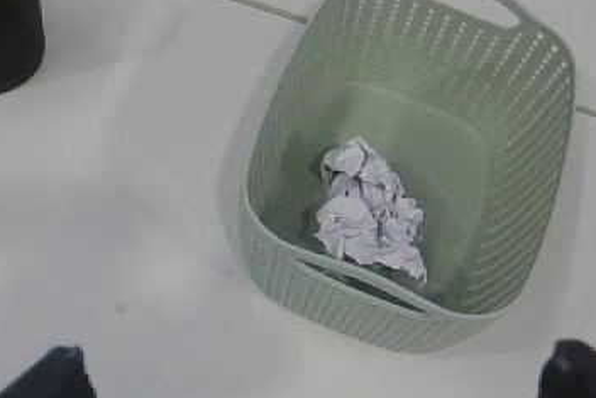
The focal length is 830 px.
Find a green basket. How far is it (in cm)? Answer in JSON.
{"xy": [463, 99], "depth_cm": 54.6}
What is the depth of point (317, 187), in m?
0.506
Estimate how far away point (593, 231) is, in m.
0.531
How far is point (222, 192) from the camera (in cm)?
49.7
